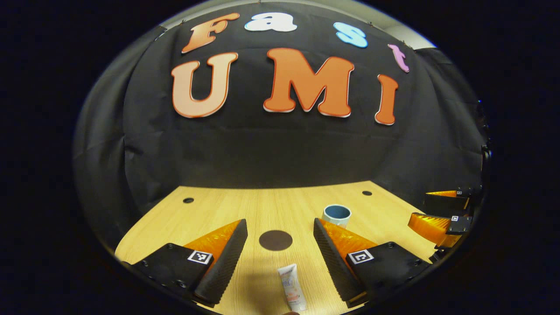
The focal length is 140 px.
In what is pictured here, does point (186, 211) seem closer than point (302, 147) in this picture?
Yes

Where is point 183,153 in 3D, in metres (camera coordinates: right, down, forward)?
(-0.422, -0.026, 0.501)

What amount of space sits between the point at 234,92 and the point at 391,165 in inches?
32.62

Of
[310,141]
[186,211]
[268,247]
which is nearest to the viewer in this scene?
[268,247]

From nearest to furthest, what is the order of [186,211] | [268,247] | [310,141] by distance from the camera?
[268,247], [186,211], [310,141]

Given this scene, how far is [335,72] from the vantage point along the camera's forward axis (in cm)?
42.8

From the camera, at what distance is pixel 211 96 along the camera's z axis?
0.415 metres

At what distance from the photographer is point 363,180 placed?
62.6 cm

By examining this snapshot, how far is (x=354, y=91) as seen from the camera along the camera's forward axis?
47.1 centimetres

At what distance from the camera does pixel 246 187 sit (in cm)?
58.9

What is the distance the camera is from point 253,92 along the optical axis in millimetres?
441

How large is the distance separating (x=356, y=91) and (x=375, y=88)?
0.120 metres

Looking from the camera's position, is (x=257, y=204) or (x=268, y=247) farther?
(x=257, y=204)

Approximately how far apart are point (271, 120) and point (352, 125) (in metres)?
0.349

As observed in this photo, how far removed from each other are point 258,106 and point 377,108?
536 mm

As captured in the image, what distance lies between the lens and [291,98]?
465 mm

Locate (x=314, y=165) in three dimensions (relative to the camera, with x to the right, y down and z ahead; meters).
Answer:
(0.147, 0.032, 0.580)

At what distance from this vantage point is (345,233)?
107 mm

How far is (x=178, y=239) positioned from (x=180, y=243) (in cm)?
1.7

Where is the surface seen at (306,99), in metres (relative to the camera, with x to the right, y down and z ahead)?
(0.100, -0.252, 0.467)

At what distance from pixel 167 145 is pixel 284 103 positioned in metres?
0.554

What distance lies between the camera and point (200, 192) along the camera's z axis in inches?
20.76
